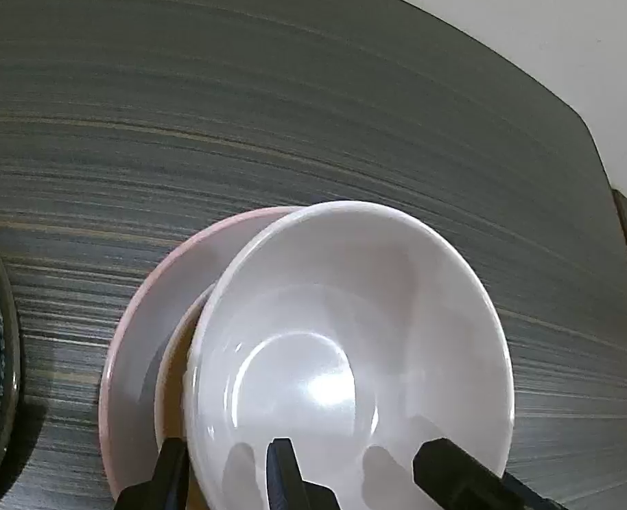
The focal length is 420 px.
[INFO] the spot at (129, 361) camera depth (centimeters): 13.7
[INFO] distance between the spot at (494, 353) and the spot at (307, 269) (centimeters): 8.6
[INFO] point-to-point distance the spot at (129, 361)–the spot at (143, 411) (centimeters): 1.9
[INFO] larger camera distance the spot at (47, 311) or the spot at (157, 47): spot at (157, 47)
[INFO] viewer distance to the spot at (506, 368) (centimeters): 16.3
[INFO] the spot at (143, 411) compared to the spot at (494, 353), nearer: spot at (143, 411)
[INFO] straight-line distance the spot at (157, 47) to the spot at (47, 311) (centimeters): 20.2
